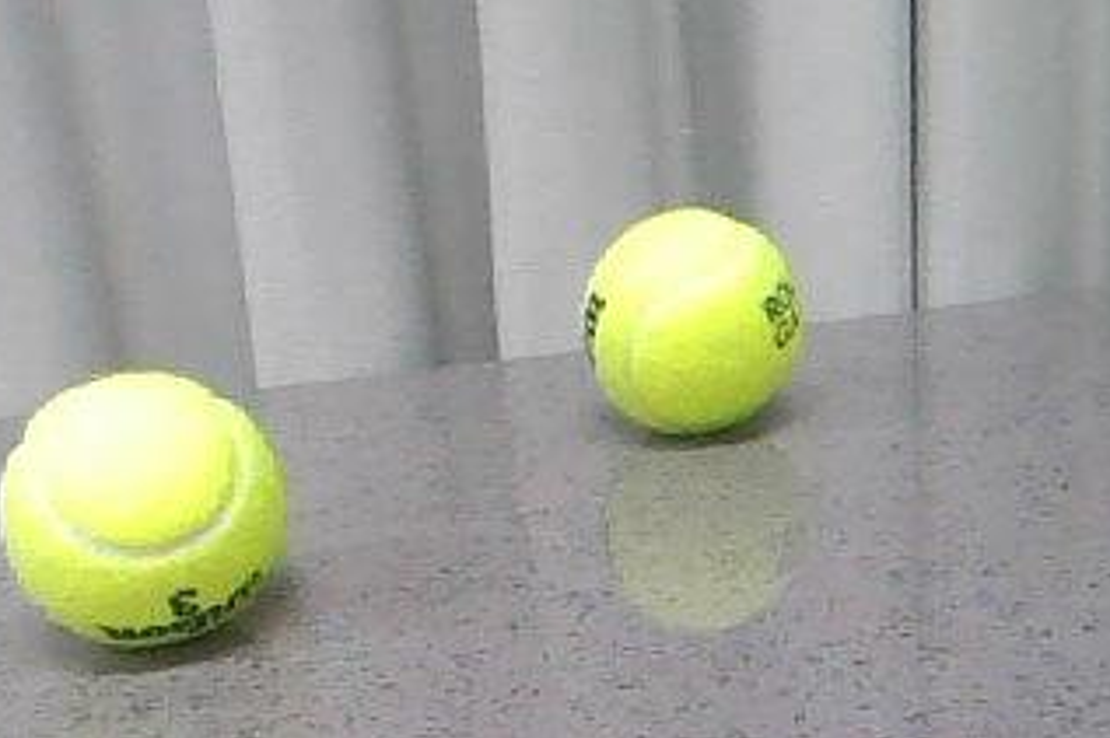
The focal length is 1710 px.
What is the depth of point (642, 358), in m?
0.53
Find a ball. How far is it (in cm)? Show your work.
Position in the image: (148, 505)
Edges: (143, 372), (143, 648)
Span in the image = 648 − 372 = 276 px
Actual span ≈ 6.9 cm
Distance = focal length × actual span / span in the image = 1710 × 6.9 / 276 = 42.8 cm
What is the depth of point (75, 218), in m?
0.67
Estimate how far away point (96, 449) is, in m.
0.42
